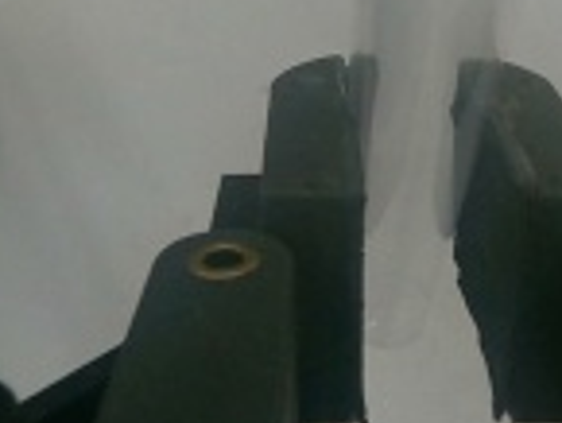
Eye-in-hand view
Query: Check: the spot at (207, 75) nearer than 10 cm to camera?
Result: nope
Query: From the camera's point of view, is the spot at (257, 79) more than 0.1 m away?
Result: yep
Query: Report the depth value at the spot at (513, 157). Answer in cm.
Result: approx. 7.8 cm
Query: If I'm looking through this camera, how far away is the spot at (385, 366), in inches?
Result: approx. 7.0 in
